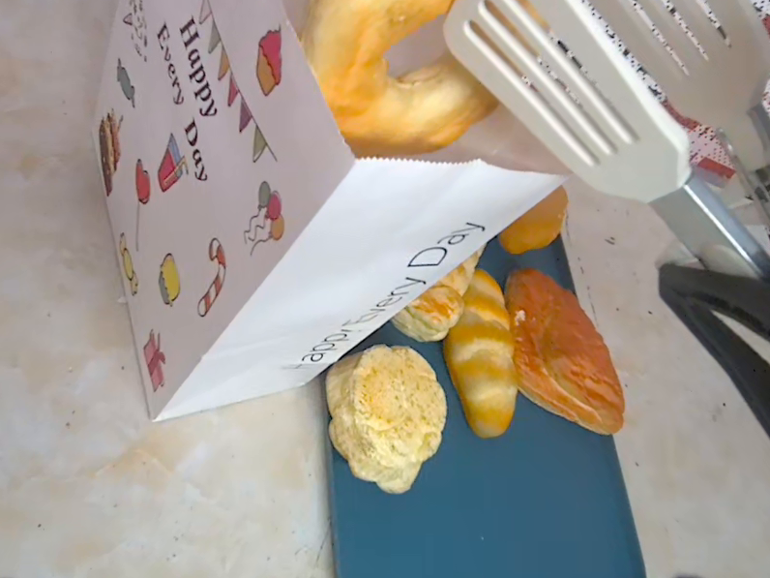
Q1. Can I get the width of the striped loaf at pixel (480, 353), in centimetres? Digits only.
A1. 5.5

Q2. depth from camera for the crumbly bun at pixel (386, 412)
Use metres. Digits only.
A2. 0.428

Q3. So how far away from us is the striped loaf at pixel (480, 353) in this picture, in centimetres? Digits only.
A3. 50.5

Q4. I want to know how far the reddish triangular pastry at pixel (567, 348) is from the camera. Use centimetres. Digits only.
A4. 53.7

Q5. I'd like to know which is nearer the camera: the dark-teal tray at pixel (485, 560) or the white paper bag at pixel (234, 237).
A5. white paper bag

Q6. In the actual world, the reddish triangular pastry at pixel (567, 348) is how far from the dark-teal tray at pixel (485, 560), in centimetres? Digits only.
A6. 17.0

